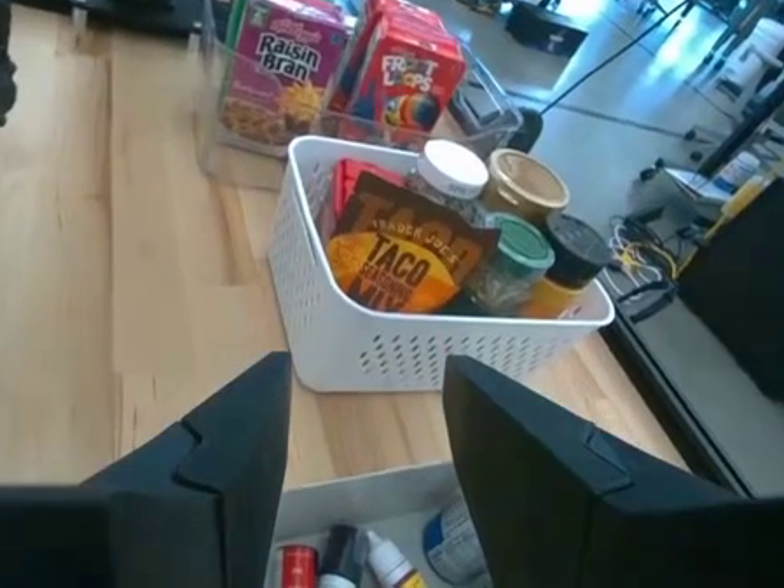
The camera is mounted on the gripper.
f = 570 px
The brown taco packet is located 203 mm from the end effector's fingertips.
